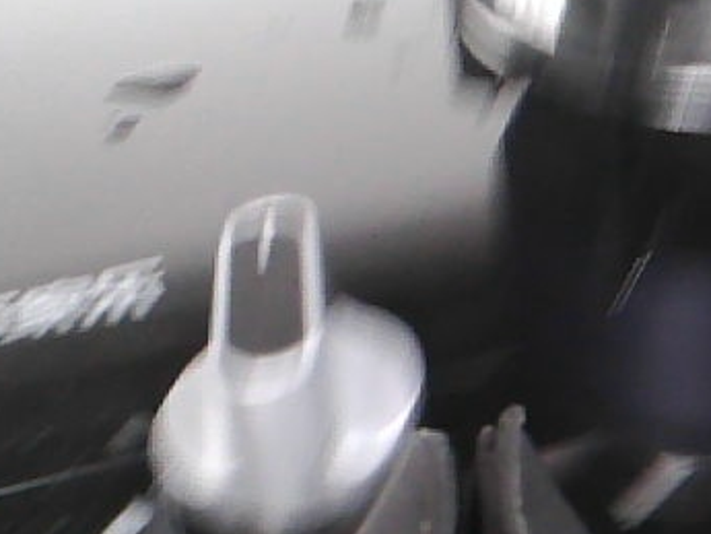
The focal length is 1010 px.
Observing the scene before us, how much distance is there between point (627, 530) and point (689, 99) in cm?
14.6

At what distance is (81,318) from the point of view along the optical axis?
24.5 cm

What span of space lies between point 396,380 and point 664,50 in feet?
0.504

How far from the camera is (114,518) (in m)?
0.191

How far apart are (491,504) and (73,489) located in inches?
5.02

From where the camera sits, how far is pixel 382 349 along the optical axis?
7.32 inches

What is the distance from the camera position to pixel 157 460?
0.201 metres

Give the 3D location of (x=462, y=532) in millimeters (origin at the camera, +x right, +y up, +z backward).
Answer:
(10, -25, -97)

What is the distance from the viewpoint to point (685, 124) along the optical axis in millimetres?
273

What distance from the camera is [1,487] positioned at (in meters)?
0.203

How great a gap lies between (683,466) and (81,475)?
112mm

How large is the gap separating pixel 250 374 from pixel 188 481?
2.6 centimetres

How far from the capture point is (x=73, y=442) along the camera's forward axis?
0.210 metres

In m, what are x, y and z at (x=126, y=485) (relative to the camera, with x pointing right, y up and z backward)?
(-0.042, -0.040, -0.198)

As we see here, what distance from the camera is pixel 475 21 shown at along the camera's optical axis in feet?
1.123

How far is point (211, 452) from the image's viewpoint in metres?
0.168

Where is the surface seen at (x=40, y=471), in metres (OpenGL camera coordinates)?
(-0.059, -0.038, -0.205)
